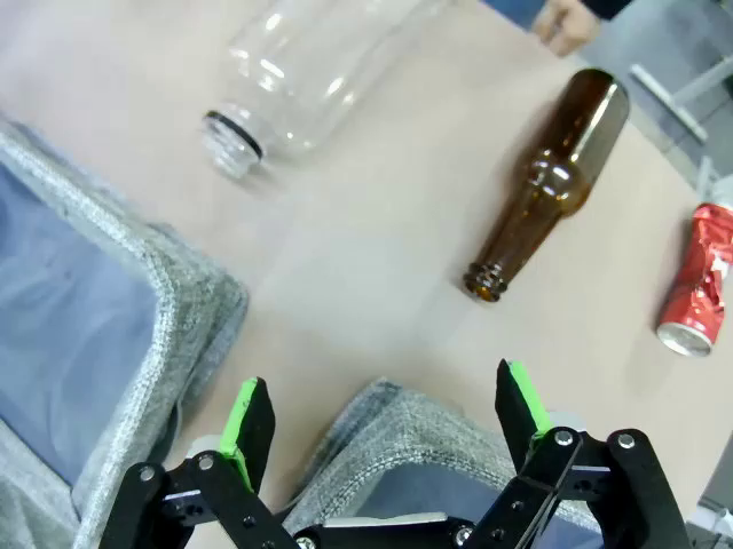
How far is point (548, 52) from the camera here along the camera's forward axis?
11.48 inches

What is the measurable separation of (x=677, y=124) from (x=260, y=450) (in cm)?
200.2

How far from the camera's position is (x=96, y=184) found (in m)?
0.238

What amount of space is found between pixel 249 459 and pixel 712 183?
81.22 inches

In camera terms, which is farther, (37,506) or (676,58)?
(676,58)

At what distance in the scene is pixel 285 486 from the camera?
23.5 centimetres

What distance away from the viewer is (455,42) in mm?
280

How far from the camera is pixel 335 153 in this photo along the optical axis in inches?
10.21

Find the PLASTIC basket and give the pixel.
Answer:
(139, 287)

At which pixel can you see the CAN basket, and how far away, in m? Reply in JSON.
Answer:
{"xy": [389, 439], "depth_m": 0.163}

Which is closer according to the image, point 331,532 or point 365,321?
point 331,532

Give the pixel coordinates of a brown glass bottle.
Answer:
(550, 189)

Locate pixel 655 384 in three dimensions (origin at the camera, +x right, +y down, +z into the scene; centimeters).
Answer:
(23.3, 8.3, 27.4)

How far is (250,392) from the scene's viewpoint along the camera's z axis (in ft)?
0.411

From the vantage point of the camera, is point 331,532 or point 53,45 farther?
point 53,45

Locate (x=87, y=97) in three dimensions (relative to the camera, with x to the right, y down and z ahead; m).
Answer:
(-0.209, -0.138, 0.242)

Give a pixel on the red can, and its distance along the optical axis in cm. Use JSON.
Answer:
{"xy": [698, 283], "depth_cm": 25.2}

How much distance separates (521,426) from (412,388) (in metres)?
0.144

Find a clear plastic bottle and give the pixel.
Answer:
(310,80)

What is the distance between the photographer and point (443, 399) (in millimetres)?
253

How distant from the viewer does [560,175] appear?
22.9 cm

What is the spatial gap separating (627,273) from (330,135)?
241mm
